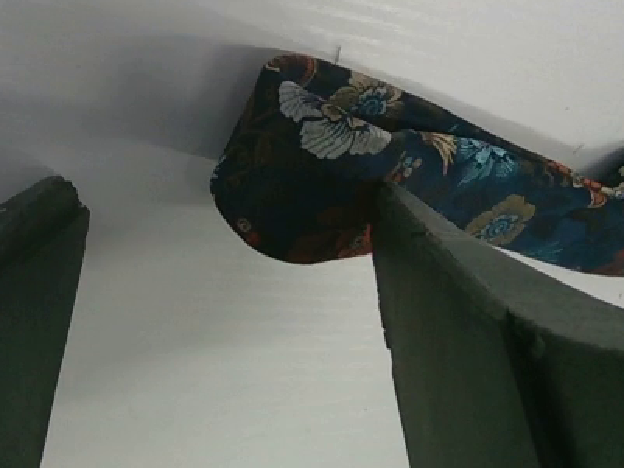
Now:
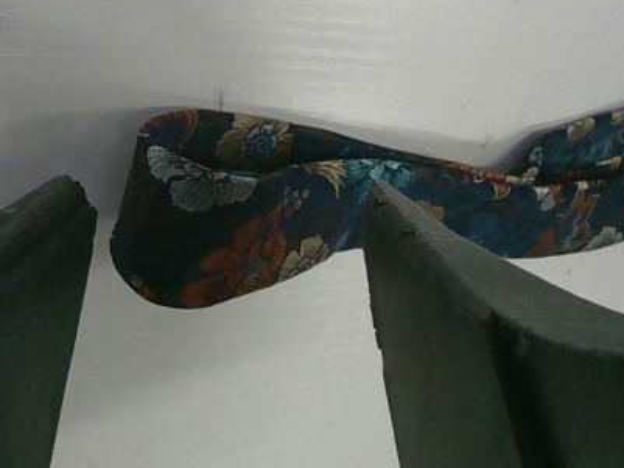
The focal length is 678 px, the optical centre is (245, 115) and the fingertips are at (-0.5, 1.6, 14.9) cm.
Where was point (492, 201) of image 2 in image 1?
[584, 209]
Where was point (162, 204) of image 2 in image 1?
[287, 145]
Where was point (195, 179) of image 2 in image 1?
[332, 122]
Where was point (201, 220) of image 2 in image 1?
[326, 168]
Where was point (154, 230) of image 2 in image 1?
[272, 174]
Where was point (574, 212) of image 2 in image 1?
out of view
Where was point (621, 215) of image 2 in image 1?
out of view
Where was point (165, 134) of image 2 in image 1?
[289, 74]
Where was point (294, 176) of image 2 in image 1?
[412, 141]
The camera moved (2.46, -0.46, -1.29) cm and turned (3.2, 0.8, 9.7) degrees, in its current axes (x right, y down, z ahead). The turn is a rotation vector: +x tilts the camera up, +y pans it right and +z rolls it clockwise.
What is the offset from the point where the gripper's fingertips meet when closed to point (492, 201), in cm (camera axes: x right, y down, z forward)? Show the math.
Same point in image 1: (584, 209)
Lens distortion: small
With the camera's turn undone = (584, 209) rotated by (-3.2, -0.8, -9.7) degrees = (589, 189)
Shift in x = 589 - 492 = 97 px
Pixels from centre = 589 - 245 = 344 px
Depth = (focal length * move right - pixels from centre * move ahead) / shift = (678 * 2.46 - 344 * (-1.29)) / 97 = (1667.88 - (-443.76)) / 97 = 2111.64 / 97 = 21.8 cm
Right of the camera = (x - centre x) * depth / focal length = (492 - 245) * 21.8 / 678 = 7.9 cm
Down from the camera = (y - centre y) * depth / focal length = (201 - 115) * 21.8 / 678 = 2.8 cm
Offset = (right, down, depth) - fingertips = (7.9, 2.8, 21.8) - (-0.5, 1.6, 14.9) = (8.4, 1.2, 6.9) cm
Between the fingers? no
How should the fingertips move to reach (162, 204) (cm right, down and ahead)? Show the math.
Same point in image 1: (287, 145)
Lens distortion: small
With the camera's turn undone = (287, 145) rotated by (-3.2, -0.8, -9.7) degrees = (285, 176)
Shift in x = 285 - 162 = 123 px
Pixels from centre = 285 - 245 = 40 px
Depth = (focal length * move right - pixels from centre * move ahead) / shift = (678 * 2.46 - 40 * (-1.29)) / 123 = (1667.88 - (-51.6)) / 123 = 1719.48 / 123 = 14.0 cm
Right of the camera = (x - centre x) * depth / focal length = (162 - 245) * 14.0 / 678 = -1.7 cm
Down from the camera = (y - centre y) * depth / focal length = (204 - 115) * 14.0 / 678 = 1.8 cm
Offset = (right, down, depth) - fingertips = (-1.7, 1.8, 14.0) - (-0.5, 1.6, 14.9) = (-1.2, 0.2, -0.9) cm
Between the fingers? yes
